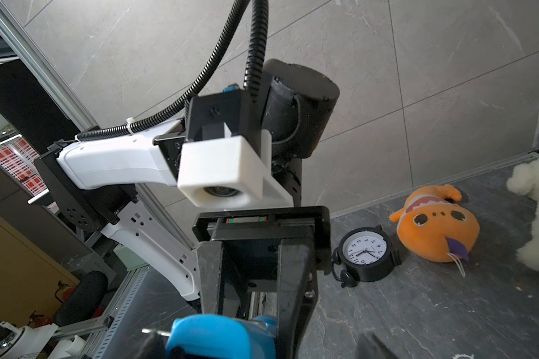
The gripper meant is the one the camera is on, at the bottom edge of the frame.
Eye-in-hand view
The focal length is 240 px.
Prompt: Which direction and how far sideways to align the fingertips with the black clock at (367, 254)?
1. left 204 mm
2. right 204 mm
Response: 2

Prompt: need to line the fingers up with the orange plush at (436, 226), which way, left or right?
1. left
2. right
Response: 2

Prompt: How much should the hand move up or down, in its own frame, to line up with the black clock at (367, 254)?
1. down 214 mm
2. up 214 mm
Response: 1

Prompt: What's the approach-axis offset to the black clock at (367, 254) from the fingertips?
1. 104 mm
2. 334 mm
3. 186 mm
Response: 2

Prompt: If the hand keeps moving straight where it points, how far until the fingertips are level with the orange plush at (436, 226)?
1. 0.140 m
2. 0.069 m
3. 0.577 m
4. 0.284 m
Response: 4

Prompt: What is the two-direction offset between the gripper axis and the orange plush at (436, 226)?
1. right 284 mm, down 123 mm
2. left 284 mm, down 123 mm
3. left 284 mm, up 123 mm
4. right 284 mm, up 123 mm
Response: 1

